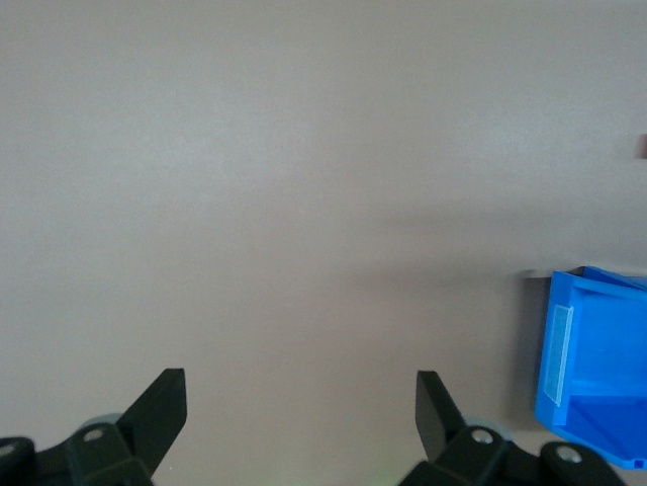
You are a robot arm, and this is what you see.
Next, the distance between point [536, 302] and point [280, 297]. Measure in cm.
Roughly 41.5 centimetres

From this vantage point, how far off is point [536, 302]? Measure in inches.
Roughly 24.8 inches

